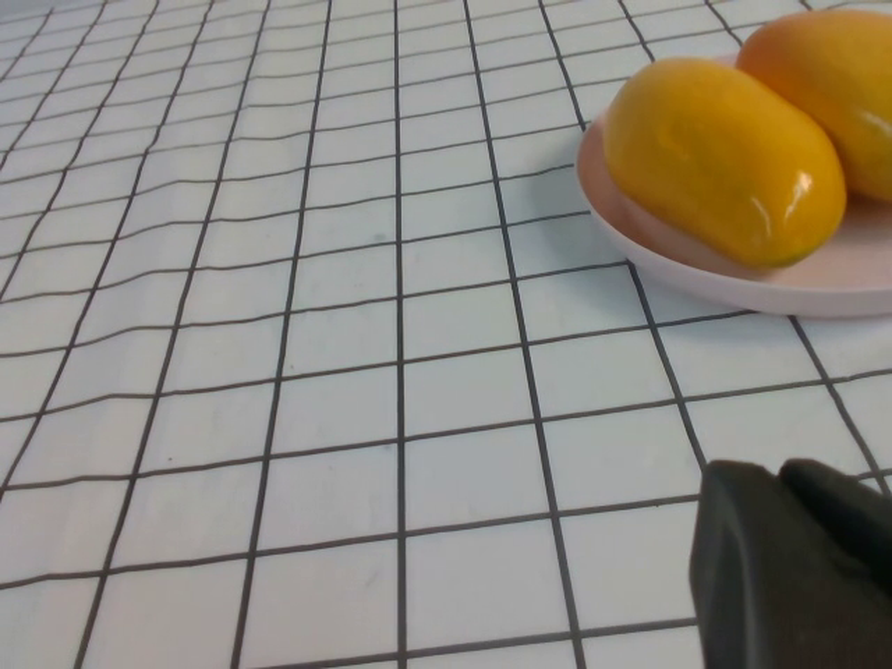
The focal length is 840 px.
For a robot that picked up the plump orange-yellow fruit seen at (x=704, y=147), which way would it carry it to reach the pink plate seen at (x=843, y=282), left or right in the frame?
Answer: right
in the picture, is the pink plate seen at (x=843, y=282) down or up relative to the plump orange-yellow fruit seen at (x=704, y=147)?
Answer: down
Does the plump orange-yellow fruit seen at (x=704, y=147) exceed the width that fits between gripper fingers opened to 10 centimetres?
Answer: no
